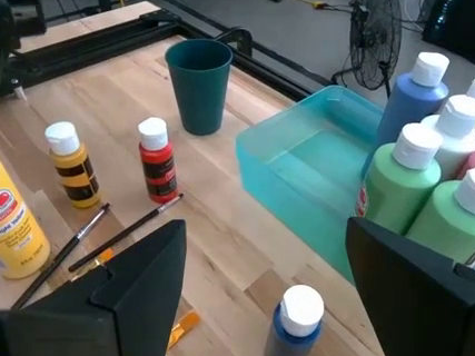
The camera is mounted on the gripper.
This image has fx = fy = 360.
- Which side of the image centre has room free of the red bottle @ 156,147, right or left?
A: left
B: right
- B
- At a constant speed, which of the dark green cup or the small blue bottle @ 294,332 would the camera reach sooner if heading straight for it?
A: the dark green cup
B: the small blue bottle
- B
- To keep a tool well away from the red bottle @ 156,147, on which side of the small blue bottle @ 294,332 should it wait, left or right in the image?
A: right
B: left
- A
- Which horizontal direction in the camera image points from the small blue bottle @ 294,332 toward the dark green cup: right or left?
A: right
B: left
- B
